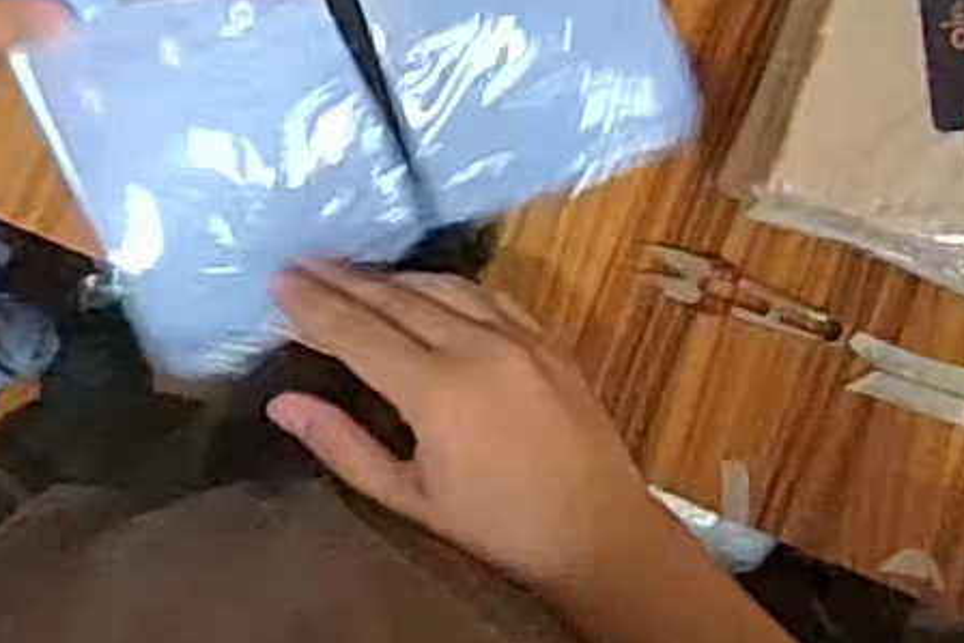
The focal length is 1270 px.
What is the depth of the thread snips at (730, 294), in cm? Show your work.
Edges: (639, 269), (842, 325)
Actual span ≈ 10.3 cm
Apparent span = √((842 − 639)² + (325 − 269)²) = 211 px
Distance from the camera = focal length × actual span / apparent span = 1270 × 10.3 / 211 = 62.0 cm
